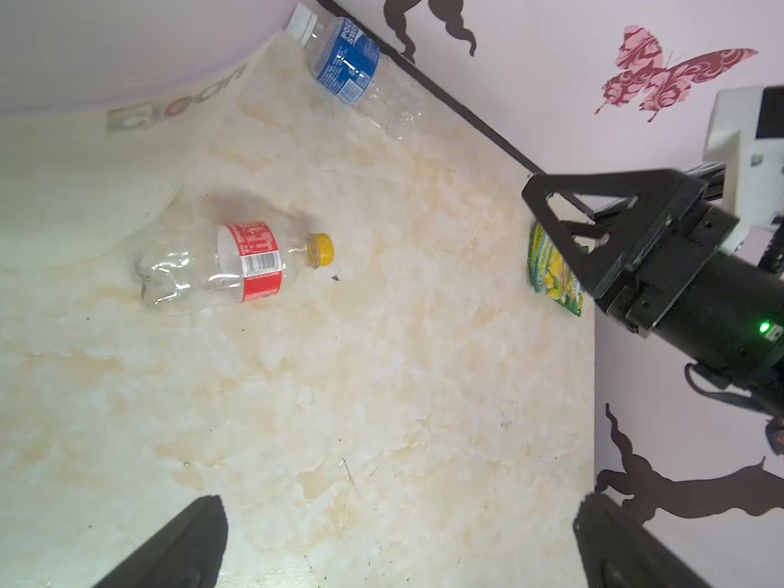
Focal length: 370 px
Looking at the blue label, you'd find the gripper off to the right in this shot.
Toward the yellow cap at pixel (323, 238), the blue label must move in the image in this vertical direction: down.
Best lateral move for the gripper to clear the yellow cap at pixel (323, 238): right.
